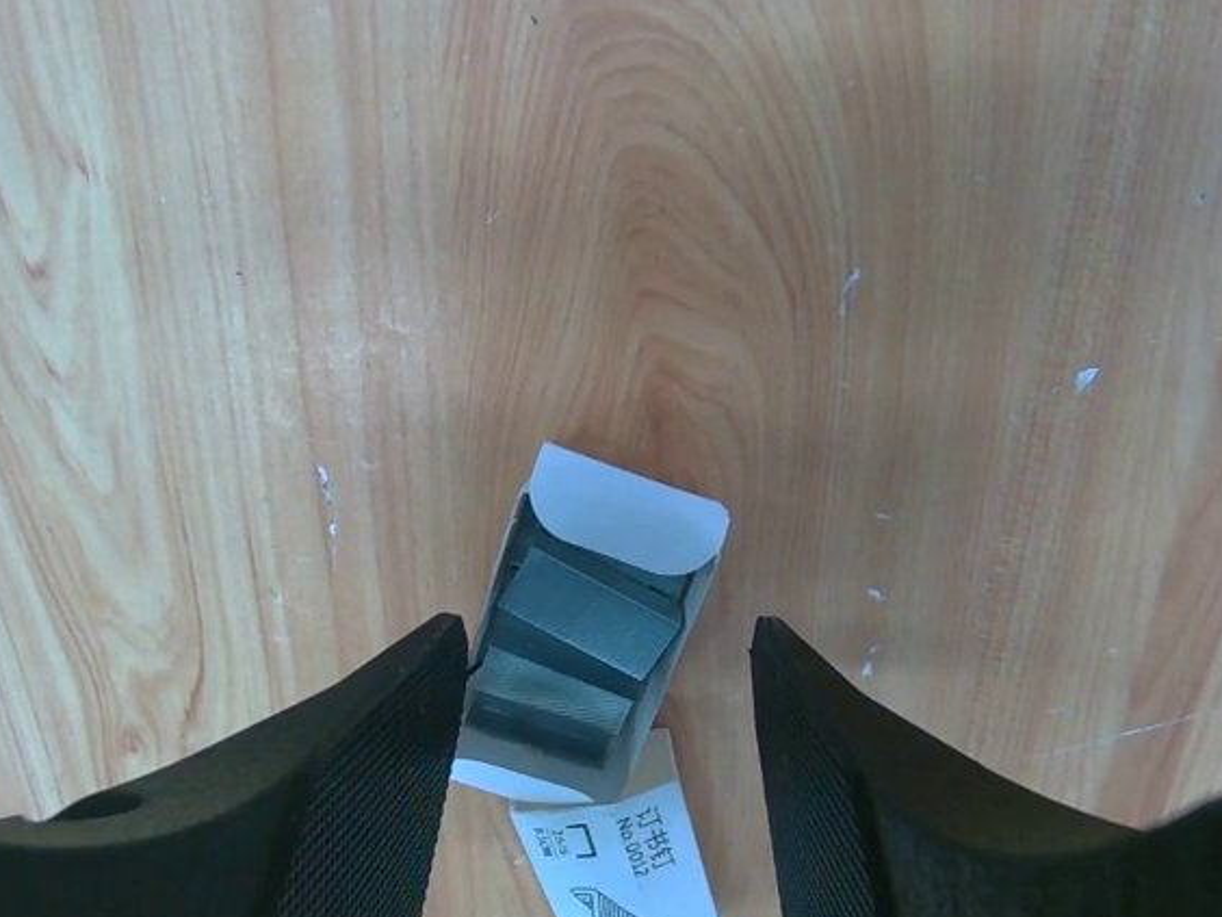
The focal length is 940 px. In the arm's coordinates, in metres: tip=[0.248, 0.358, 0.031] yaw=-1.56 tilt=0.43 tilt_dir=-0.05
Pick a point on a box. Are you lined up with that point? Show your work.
Box: at (603, 571)
Spot straight below the gripper: (606, 633)
Gap right in the image: about -0.001 m
Gap up in the image: about 0.015 m
Image right, in the arm's axes = (cos(yaw), sin(yaw)) = (cos(-1.56), sin(-1.56)) = (0.011, -1.000)
Image up, in the arm's axes = (-sin(yaw), cos(yaw)) = (1.000, 0.011)
Move = gap right * image right + gap up * image up = -0.001 * (0.011, -1.000) + 0.015 * (1.000, 0.011) = (0.015, 0.001) m
Goal = tip + move = (0.248, 0.358) + (0.015, 0.001) = (0.263, 0.359) m
Length of the move = sqrt(0.015^2 + 0.001^2) = 0.015 m
Lined up (within 0.02 m)? 0.015 < 0.02, so yes
